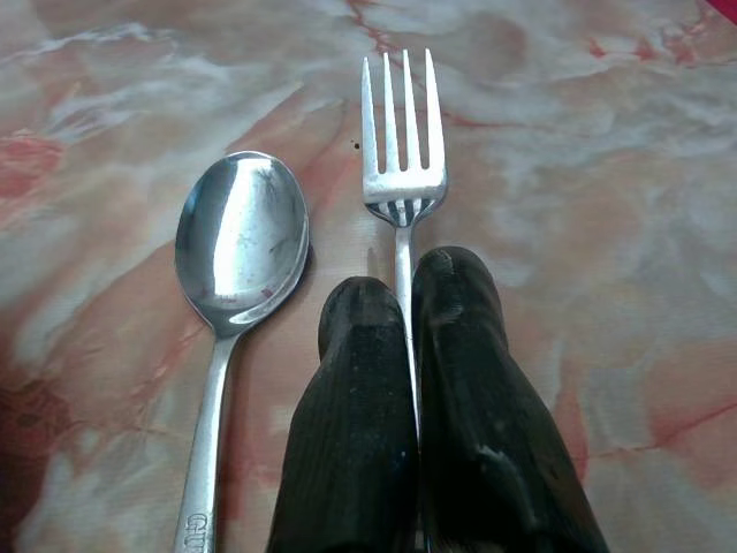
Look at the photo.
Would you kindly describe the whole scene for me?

A shiny metal spoon and a metal fork lie side by side on a surface with a pink, white and grey marble pattern. Two black gripper fingers reach in from the bottom, one on each side of the fork's handle.

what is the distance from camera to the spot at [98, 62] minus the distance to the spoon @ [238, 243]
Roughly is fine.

0.09 m.

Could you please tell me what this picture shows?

The picture shows a metal spoon and a fork on a marble-patterned surface, with two black gripper fingers around the fork's handle.

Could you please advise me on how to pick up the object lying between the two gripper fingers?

Close the fingers gently around the fork's thin handle, keeping clear of its pointed tines.

